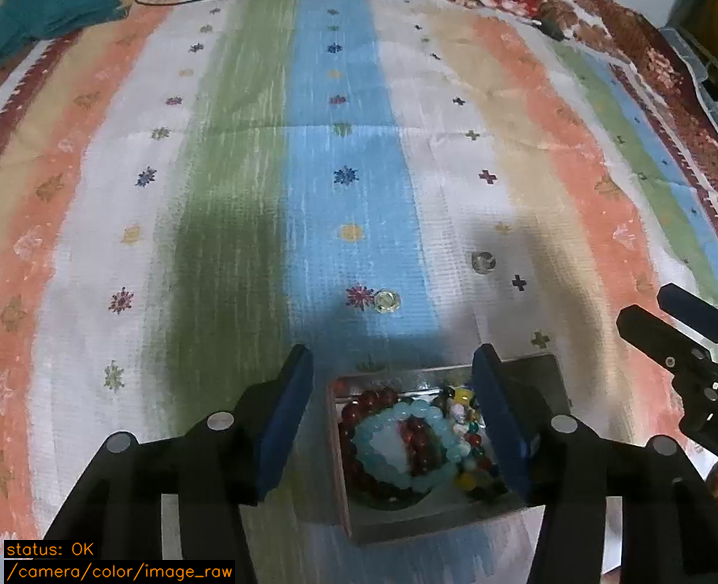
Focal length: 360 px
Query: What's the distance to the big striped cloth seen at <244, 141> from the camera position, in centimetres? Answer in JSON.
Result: {"estimate_cm": 31.8}
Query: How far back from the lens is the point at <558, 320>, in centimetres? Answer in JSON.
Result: {"estimate_cm": 28.6}
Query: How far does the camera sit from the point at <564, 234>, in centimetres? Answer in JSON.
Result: {"estimate_cm": 33.1}
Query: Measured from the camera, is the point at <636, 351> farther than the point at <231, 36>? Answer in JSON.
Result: {"estimate": false}
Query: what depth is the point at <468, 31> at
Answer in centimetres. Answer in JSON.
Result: {"estimate_cm": 49.3}
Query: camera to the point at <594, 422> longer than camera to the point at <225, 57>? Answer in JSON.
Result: {"estimate": false}
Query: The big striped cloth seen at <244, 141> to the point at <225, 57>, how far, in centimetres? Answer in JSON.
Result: {"estimate_cm": 17.0}
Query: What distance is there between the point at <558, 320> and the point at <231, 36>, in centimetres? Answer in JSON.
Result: {"estimate_cm": 53.1}
